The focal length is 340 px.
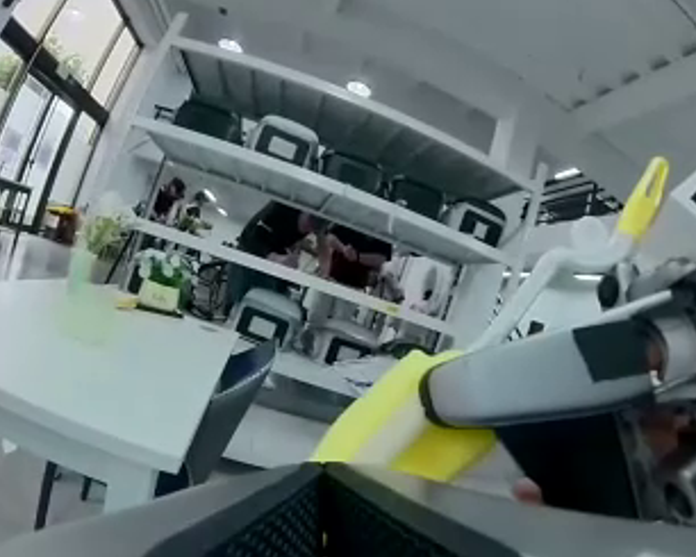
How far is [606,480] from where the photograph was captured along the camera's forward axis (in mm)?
119

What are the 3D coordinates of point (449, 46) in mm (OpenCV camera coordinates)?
(725, -1649, 2160)

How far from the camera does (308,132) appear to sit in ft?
5.057

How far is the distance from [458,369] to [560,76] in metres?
2.849

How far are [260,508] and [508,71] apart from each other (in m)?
2.968

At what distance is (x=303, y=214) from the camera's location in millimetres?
2132

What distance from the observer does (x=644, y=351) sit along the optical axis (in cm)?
9.2

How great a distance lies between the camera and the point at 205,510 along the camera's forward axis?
6.6cm

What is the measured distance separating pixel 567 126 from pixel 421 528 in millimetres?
3145

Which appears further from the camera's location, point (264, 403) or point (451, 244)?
point (264, 403)

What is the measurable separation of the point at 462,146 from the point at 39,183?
5686mm

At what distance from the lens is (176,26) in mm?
1301

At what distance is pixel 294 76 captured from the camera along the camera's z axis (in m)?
1.419

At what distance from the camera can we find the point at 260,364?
2.407ft

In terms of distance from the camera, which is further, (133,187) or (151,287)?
(133,187)

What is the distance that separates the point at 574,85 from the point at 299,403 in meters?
2.917

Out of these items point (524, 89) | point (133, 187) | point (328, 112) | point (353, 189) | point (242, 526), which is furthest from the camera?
point (133, 187)

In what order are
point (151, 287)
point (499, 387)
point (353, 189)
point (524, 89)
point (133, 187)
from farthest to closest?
point (133, 187) > point (524, 89) > point (353, 189) > point (151, 287) > point (499, 387)

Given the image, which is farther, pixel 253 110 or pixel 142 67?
pixel 142 67

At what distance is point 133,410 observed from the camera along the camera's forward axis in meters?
0.373

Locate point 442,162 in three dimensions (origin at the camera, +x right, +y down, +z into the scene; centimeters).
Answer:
(51.4, -63.4, 180.4)

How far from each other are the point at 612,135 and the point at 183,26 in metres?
3.020

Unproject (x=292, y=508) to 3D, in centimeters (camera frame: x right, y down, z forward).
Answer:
(-1.5, 6.3, 8.2)
